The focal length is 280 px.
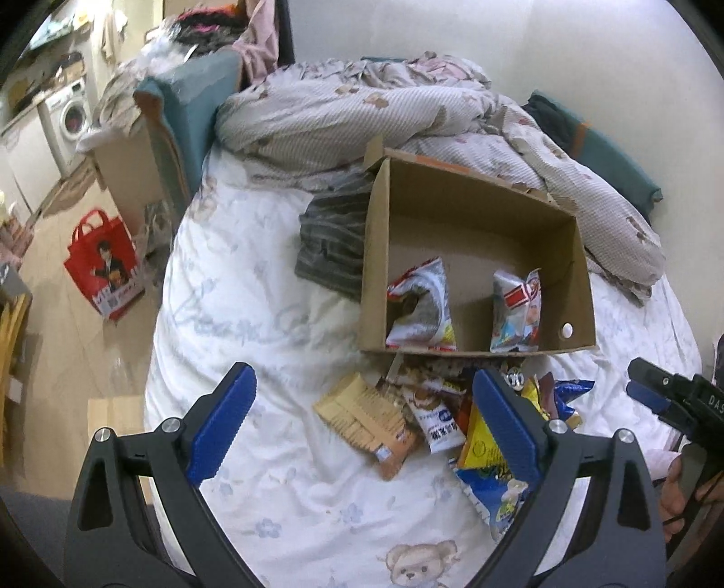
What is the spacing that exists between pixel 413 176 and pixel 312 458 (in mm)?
298

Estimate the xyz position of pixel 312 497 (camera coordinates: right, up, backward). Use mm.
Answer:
(-47, -189, -200)

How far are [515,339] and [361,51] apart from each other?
155.7 centimetres

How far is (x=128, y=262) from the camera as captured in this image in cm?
66.2

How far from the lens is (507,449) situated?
7.1cm

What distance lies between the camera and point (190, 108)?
0.33m

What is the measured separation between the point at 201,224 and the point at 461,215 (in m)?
0.39

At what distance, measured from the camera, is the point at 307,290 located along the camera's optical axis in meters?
0.34

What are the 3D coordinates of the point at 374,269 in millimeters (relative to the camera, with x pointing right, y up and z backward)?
(10, 19, -253)

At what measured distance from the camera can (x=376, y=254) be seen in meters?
0.25

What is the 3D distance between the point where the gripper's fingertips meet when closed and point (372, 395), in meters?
0.15

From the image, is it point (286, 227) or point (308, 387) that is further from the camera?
point (286, 227)

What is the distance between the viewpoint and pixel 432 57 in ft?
3.43

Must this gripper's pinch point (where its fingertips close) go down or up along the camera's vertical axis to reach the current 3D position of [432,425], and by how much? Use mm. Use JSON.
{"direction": "down", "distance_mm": 90}

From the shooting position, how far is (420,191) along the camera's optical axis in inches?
11.65

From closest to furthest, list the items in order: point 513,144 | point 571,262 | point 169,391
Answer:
1. point 169,391
2. point 571,262
3. point 513,144

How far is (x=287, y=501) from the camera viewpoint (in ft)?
0.63

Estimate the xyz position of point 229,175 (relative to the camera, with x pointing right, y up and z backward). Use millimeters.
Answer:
(-250, 215, -445)

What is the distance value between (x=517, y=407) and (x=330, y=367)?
222 millimetres

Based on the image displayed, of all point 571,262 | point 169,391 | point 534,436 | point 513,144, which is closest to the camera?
point 534,436

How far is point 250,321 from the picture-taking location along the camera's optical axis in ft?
0.97

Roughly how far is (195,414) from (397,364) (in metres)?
0.22

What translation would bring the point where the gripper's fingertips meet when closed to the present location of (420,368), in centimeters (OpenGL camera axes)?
(5.4, -4.0, -12.6)

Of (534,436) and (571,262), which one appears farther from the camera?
(571,262)

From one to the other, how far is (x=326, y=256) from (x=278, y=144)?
9.91 inches

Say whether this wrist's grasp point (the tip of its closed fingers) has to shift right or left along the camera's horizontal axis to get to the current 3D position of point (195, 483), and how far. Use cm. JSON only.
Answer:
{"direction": "left", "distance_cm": 4.4}

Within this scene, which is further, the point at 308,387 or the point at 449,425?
the point at 308,387
